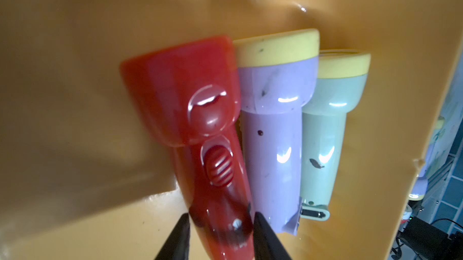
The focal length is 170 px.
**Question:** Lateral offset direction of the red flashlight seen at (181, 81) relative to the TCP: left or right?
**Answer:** For the red flashlight seen at (181, 81), it's left.

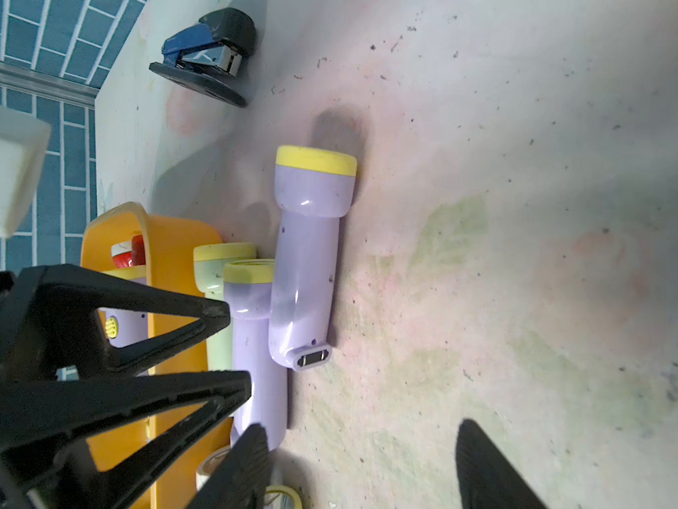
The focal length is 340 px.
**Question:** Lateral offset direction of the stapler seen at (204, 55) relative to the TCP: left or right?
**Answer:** For the stapler seen at (204, 55), it's left.

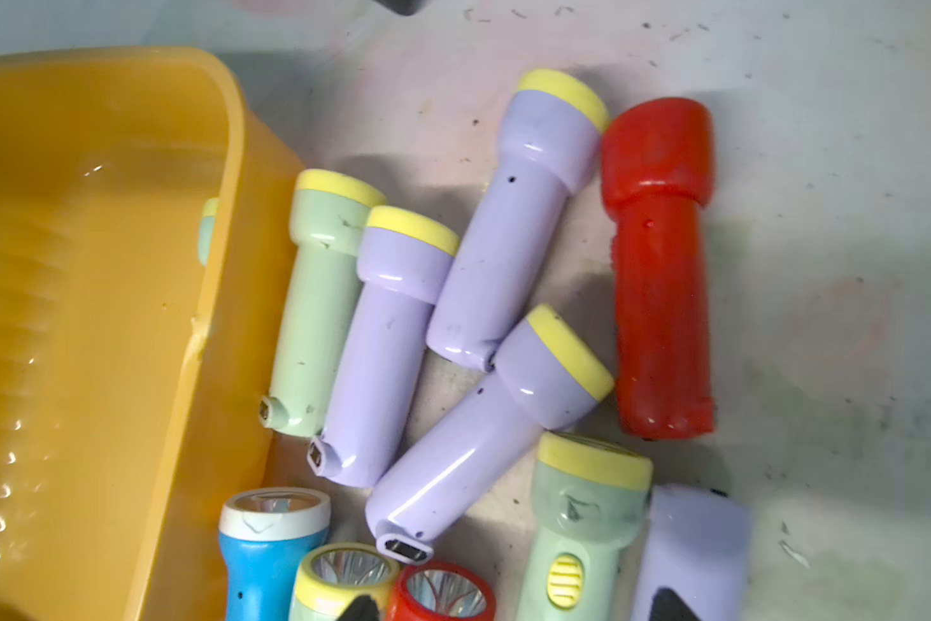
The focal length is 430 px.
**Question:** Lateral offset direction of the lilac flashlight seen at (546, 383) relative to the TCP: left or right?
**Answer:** For the lilac flashlight seen at (546, 383), it's right.

